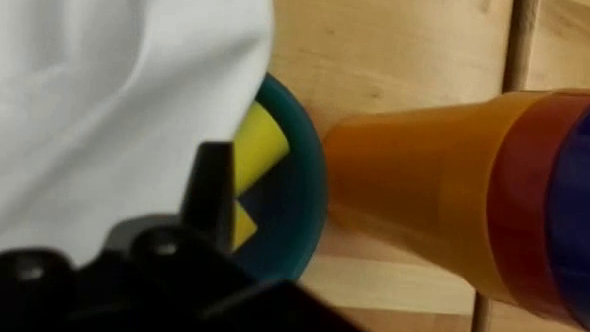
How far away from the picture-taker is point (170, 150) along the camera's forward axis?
0.915ft

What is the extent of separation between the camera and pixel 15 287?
102mm

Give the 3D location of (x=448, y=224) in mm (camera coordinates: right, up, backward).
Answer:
(59, -22, -282)

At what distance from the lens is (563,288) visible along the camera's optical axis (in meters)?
0.231

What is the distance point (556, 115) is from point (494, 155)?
2.6 centimetres

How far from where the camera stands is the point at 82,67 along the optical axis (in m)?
0.284

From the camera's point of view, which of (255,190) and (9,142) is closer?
(9,142)

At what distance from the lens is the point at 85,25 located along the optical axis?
29.5cm

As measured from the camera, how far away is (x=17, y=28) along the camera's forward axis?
0.317m

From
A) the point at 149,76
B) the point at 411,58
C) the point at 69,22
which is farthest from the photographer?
the point at 411,58

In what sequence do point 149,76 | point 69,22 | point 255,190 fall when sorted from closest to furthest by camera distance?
point 149,76, point 69,22, point 255,190

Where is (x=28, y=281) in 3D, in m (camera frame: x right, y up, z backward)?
(-0.037, -0.016, -0.103)

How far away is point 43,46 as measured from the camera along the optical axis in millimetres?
313

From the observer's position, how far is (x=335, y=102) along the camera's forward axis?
40.2 cm

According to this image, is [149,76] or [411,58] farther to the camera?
[411,58]

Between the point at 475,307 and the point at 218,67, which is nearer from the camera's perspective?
the point at 218,67

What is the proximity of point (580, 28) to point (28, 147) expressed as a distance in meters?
0.364

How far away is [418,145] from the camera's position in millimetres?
314

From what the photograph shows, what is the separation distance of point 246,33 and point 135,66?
0.046 meters

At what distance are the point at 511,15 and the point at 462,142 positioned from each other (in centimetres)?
21.8

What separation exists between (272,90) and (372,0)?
0.414 ft

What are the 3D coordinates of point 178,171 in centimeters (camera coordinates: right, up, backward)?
(-4.4, -0.2, -28.0)

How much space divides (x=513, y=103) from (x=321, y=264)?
16.4 cm
